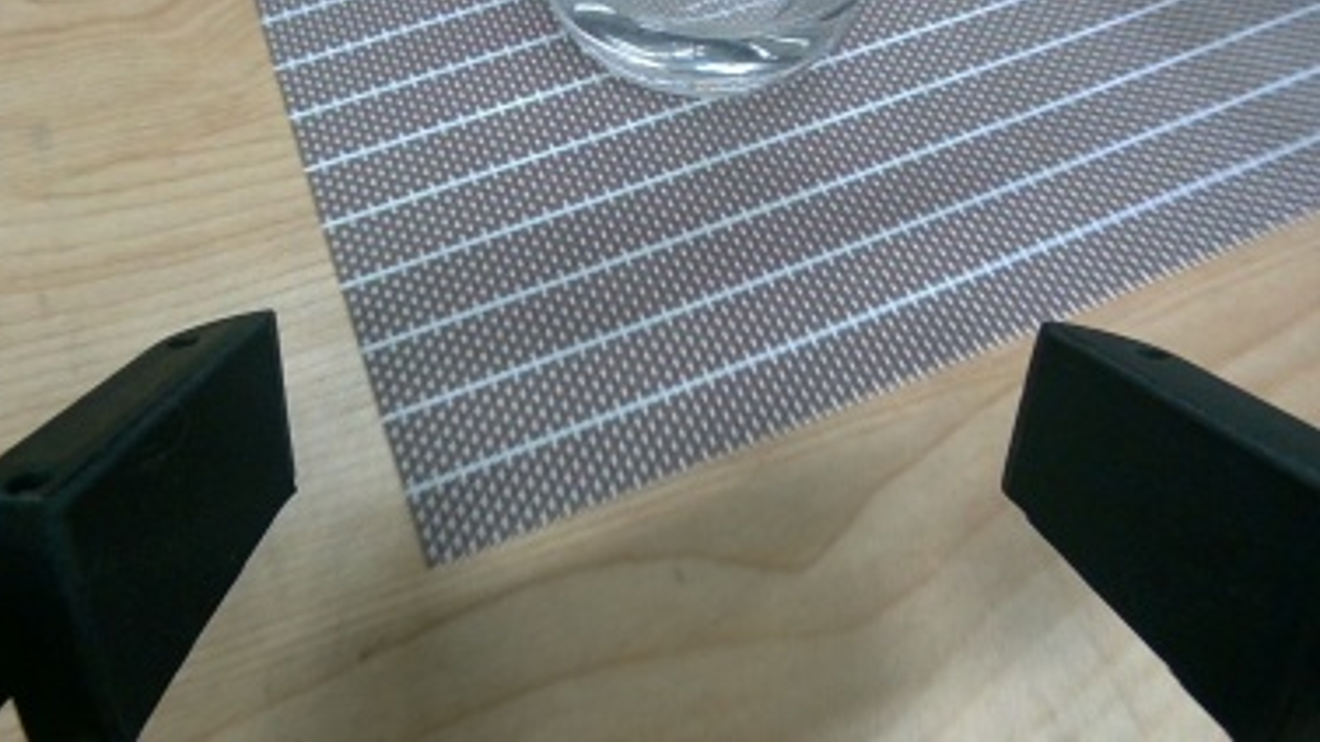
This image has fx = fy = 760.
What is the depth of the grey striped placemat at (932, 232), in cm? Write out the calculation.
Actual size: about 17.0 cm
Endpoints: (330, 232), (1258, 232)
Size in pixels = 1258 - 330 = 928 px
Distance = focal length * actual size / size in pixels = 760 * 17.0 / 928 = 13.9 cm
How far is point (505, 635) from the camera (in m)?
0.114
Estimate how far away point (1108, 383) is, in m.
0.077
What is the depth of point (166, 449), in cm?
6.9
